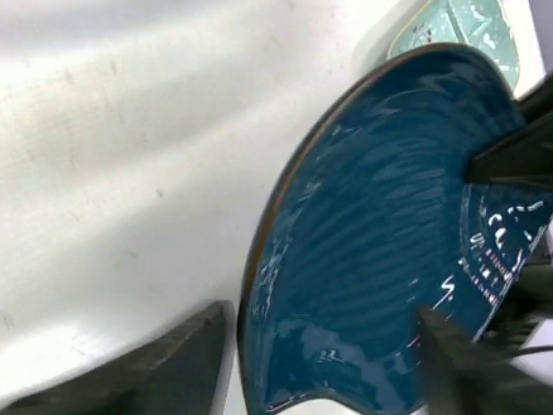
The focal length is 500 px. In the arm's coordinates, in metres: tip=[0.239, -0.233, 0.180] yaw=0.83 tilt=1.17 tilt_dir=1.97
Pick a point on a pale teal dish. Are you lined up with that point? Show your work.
Pale teal dish: pixel (463, 13)
Spot straight below the gripper: (278, 313)
Gap right in the image ≈ 0.297 m
Gap up in the image ≈ 0.286 m
Image right, in the arm's axes = (cos(yaw), sin(yaw)) = (cos(0.83), sin(0.83)) = (0.675, 0.738)
Image up, in the arm's axes = (-sin(yaw), cos(yaw)) = (-0.738, 0.675)
Move = gap right * image right + gap up * image up = 0.297 * (0.675, 0.738) + 0.286 * (-0.738, 0.675) = (-0.011, 0.412) m
Goal = tip + move = (0.239, -0.233) + (-0.011, 0.412) = (0.228, 0.179) m
Length of the move = sqrt((-0.011)^2 + 0.412^2) = 0.412 m
Lined up (within 0.02 m)? 0.412 >= 0.02, so no
